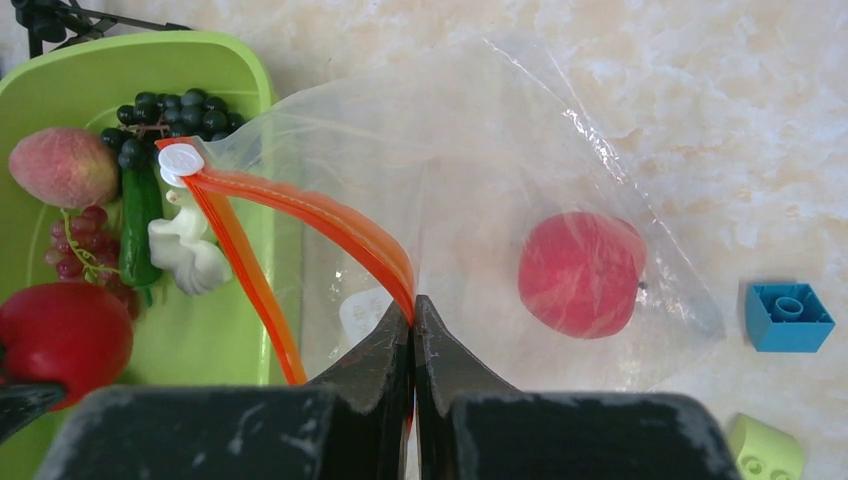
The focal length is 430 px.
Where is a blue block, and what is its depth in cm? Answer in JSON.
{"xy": [787, 317], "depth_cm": 25.6}
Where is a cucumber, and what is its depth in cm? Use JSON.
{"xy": [139, 184], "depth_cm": 38.0}
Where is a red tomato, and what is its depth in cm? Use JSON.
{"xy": [66, 325], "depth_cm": 25.2}
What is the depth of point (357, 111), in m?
0.358
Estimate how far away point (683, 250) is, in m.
0.292
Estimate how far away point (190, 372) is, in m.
0.379
